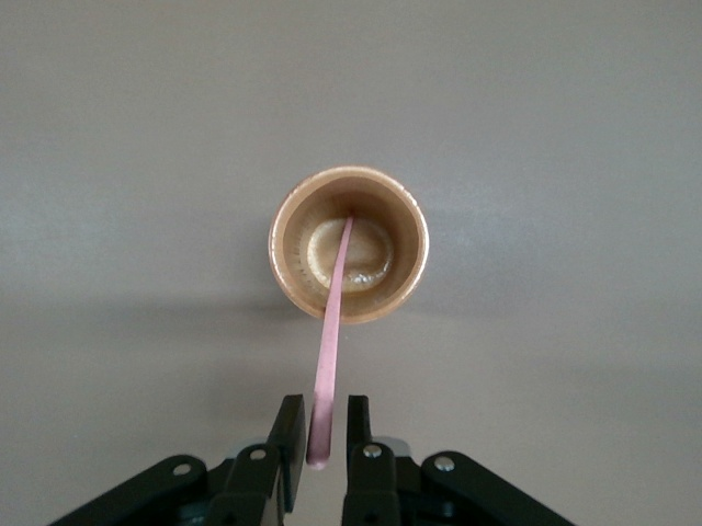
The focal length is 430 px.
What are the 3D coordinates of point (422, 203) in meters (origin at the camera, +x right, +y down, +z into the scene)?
(0.055, -0.049, 0.340)

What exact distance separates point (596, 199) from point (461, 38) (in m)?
0.170

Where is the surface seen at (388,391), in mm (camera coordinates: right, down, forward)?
(28, 102, 340)

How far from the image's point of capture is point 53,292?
340 mm

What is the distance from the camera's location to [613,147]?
340 mm

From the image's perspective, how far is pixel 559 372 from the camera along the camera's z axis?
0.340 m

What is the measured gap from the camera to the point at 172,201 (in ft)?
1.117

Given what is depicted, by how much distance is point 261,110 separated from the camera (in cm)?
34.0

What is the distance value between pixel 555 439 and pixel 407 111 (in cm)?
29.1

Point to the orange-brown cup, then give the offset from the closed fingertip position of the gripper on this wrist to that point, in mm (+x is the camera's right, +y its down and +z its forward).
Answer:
(287, 236), offset (-25, -76, 70)

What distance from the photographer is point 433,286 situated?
1.115 feet

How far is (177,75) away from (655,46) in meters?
0.387

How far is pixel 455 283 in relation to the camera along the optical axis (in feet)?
1.115

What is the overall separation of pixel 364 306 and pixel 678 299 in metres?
0.275

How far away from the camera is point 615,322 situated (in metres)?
0.340

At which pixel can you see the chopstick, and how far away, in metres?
[329, 340], 0.178 metres
